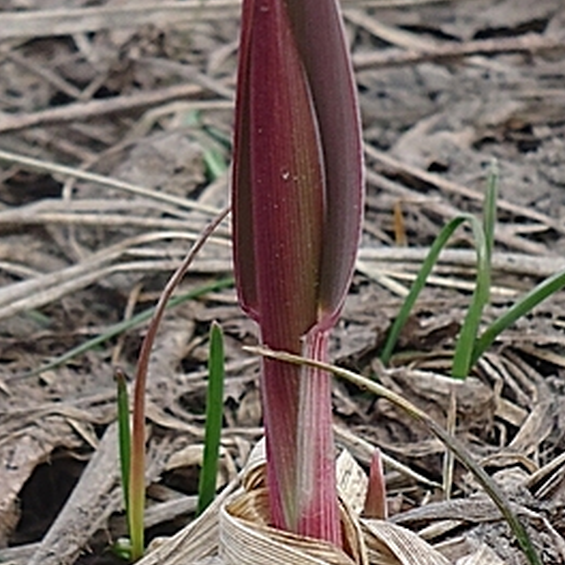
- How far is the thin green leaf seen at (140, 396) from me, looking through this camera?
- 268 mm
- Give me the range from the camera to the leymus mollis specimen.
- 223 mm
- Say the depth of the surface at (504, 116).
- 372 mm
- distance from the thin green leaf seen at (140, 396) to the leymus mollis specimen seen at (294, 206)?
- 54 mm
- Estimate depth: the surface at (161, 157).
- 376 mm
